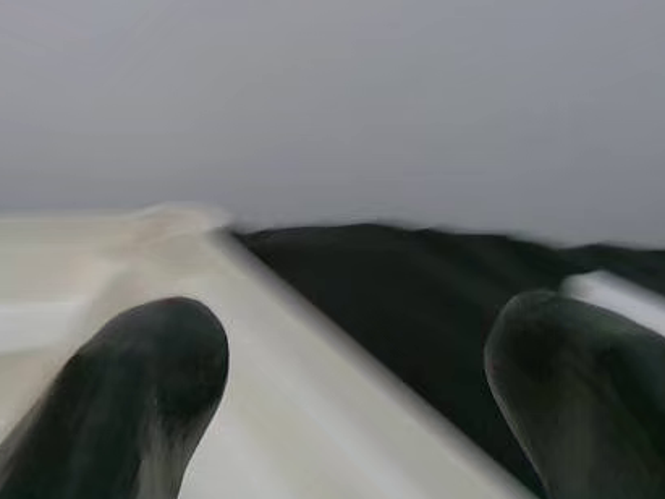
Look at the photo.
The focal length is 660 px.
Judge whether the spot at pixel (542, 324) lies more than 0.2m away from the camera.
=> No
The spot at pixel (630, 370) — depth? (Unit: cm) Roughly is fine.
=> 7cm, roughly.
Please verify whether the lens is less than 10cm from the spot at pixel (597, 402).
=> Yes
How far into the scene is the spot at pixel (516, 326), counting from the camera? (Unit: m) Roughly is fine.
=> The camera is 0.10m from the spot at pixel (516, 326).
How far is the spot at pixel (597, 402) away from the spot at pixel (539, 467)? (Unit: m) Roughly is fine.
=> My estimate is 0.02m.
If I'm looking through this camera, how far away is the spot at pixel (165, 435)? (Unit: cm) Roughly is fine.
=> Maybe 7cm.
